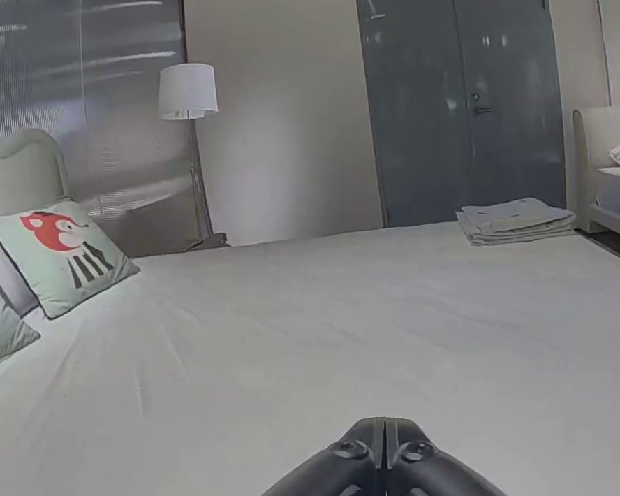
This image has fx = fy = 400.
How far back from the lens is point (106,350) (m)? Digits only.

0.74

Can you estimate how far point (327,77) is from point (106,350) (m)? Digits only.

2.53

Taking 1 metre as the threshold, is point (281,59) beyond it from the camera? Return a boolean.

True

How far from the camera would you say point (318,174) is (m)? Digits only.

2.94

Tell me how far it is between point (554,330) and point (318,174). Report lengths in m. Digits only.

2.55

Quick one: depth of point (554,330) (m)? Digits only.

0.50

